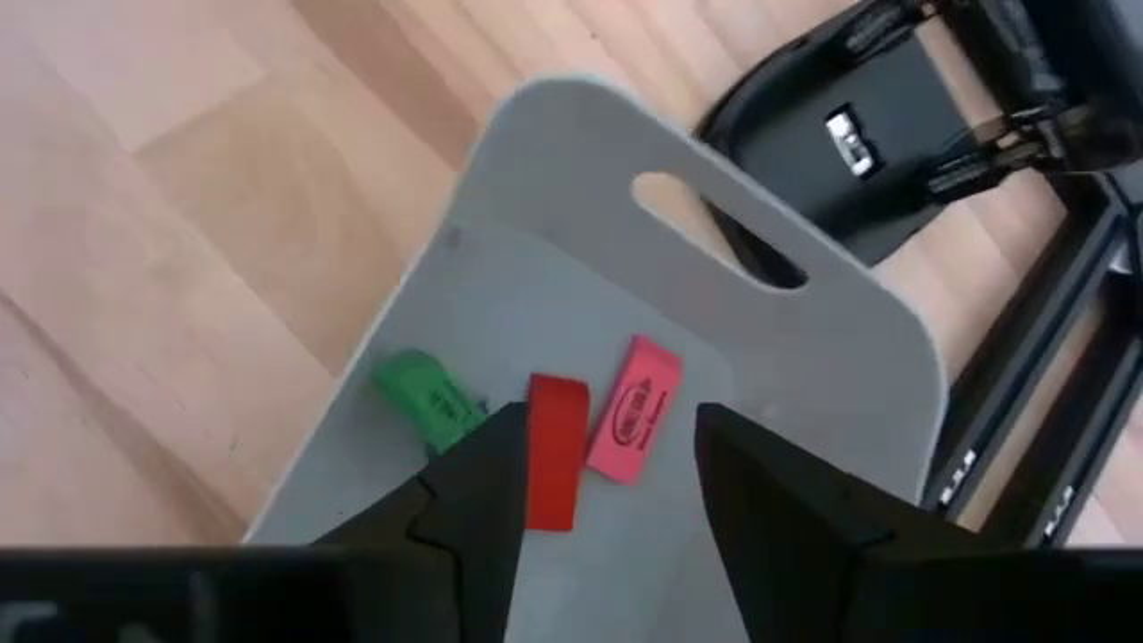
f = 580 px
Suppose the camera were aimed squarely at the green eraser at pixel column 424, row 397. Which way, right or left, should it pan to center the pink eraser at pixel column 629, row 413? -> Right
If the green eraser at pixel column 424, row 397 tows the pink eraser at pixel column 629, row 413 behind it, which way is the pair heading in the image, right or left? -> Left
